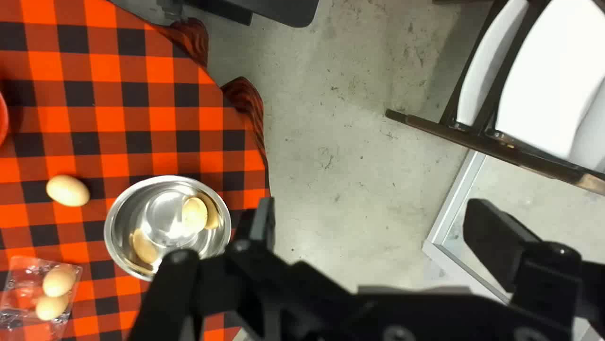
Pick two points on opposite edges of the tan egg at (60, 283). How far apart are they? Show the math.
Physical size ≈ 4.7 cm
Opposite edges: (51, 270), (66, 292)
Apparent size = √((66 − 51)² + (292 − 270)²) = 27 px
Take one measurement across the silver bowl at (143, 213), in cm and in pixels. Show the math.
Physical size ≈ 19.7 cm
Opposite edges: (106, 246), (222, 200)
Apparent size = √((222 − 106)² + (246 − 200)²) = 125 px
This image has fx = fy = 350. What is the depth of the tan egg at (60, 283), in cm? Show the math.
Depth = focal length × physical size / apparent size = 350 × 4.7 / 27 = 60.9 cm
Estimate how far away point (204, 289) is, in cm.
10.8
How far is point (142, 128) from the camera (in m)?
0.585
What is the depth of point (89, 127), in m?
0.563
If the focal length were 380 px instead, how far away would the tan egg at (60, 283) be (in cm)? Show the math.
Depth = focal length × physical size / apparent size = 380 × 4.7 / 27 = 66.1 cm
